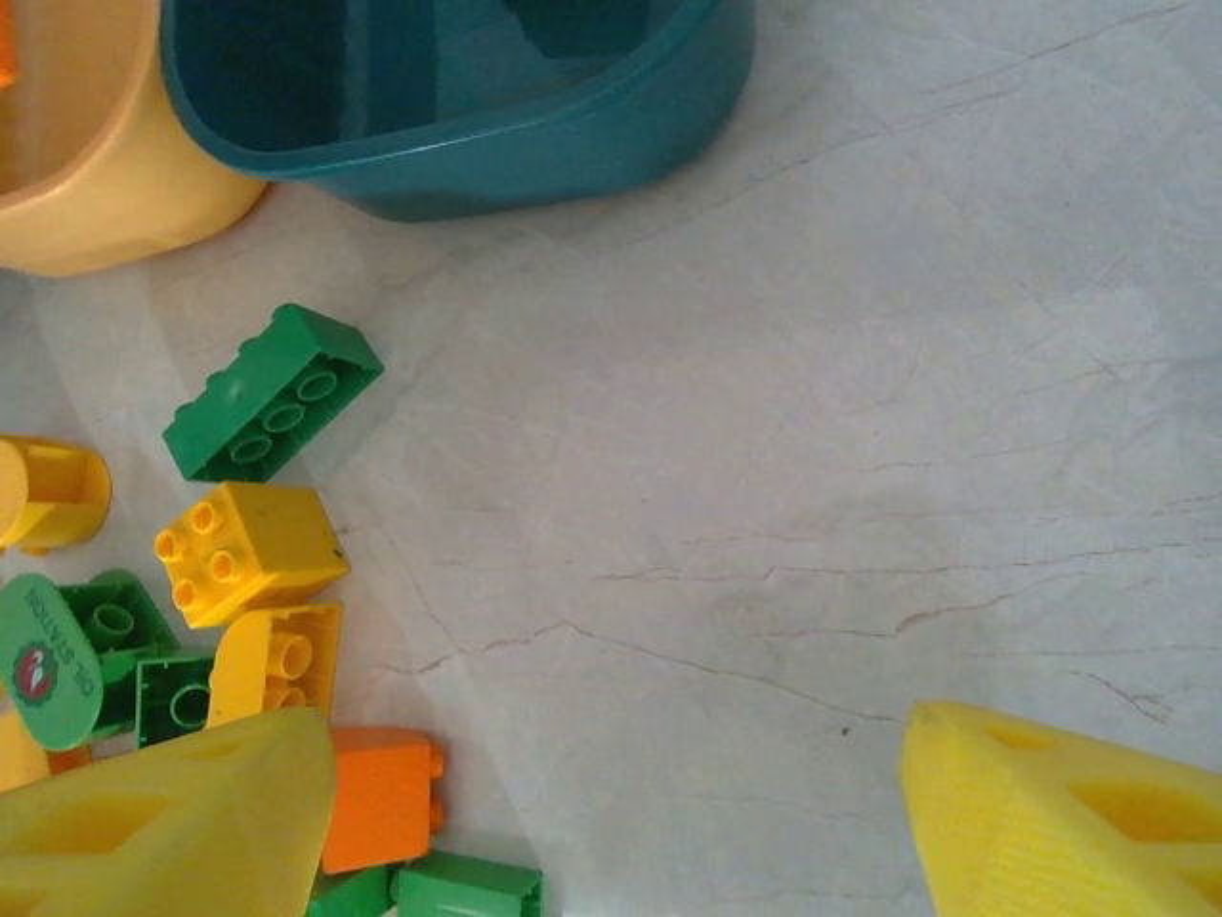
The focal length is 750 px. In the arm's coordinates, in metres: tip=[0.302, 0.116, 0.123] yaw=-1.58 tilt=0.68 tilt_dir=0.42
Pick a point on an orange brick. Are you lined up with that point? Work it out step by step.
Orange brick: at (388, 812)
Where the gripper would land if lowered straight down: (749, 652)
Offset right in the image ~ -0.098 m
Offset up in the image ~ -0.044 m
Image right, in the arm's axes = (cos(yaw), sin(yaw)) = (cos(-1.58), sin(-1.58)) = (-0.009, -1.000)
Image up, in the arm's axes = (-sin(yaw), cos(yaw)) = (1.000, -0.009)
Move = offset right * image right + offset up * image up = -0.098 * (-0.009, -1.000) + (-0.044) * (1.000, -0.009) = (-0.043, 0.098) m
New position = tip + move = (0.302, 0.116) + (-0.043, 0.098) = (0.259, 0.214) m
Distance to move = sqrt((-0.043)**2 + 0.098**2) = 0.107 m
Lined up (within 0.02 m)? 0.107 >= 0.02, so no
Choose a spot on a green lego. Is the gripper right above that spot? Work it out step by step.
Green lego: at (302, 371)
Where the gripper would land if lowered straight down: (749, 652)
Offset right in the image ~ -0.129 m
Offset up in the image ~ 0.083 m
Image right, in the arm's axes = (cos(yaw), sin(yaw)) = (cos(-1.58), sin(-1.58)) = (-0.009, -1.000)
Image up, in the arm's axes = (-sin(yaw), cos(yaw)) = (1.000, -0.009)
Move = offset right * image right + offset up * image up = -0.129 * (-0.009, -1.000) + 0.083 * (1.000, -0.009) = (0.084, 0.128) m
New position = tip + move = (0.302, 0.116) + (0.084, 0.128) = (0.386, 0.244) m
Distance to move = sqrt(0.084**2 + 0.128**2) = 0.153 m
Lined up (within 0.02 m)? 0.153 >= 0.02, so no
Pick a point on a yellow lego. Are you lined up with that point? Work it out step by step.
Yellow lego: at (256, 545)
Where the gripper would land if lowered straight down: (749, 652)
Offset right in the image ~ -0.132 m
Offset up in the image ~ 0.030 m
Image right, in the arm's axes = (cos(yaw), sin(yaw)) = (cos(-1.58), sin(-1.58)) = (-0.009, -1.000)
Image up, in the arm's axes = (-sin(yaw), cos(yaw)) = (1.000, -0.009)
Move = offset right * image right + offset up * image up = -0.132 * (-0.009, -1.000) + 0.030 * (1.000, -0.009) = (0.031, 0.132) m
New position = tip + move = (0.302, 0.116) + (0.031, 0.132) = (0.333, 0.248) m
Distance to move = sqrt(0.031**2 + 0.132**2) = 0.136 m
Lined up (within 0.02 m)? 0.136 >= 0.02, so no
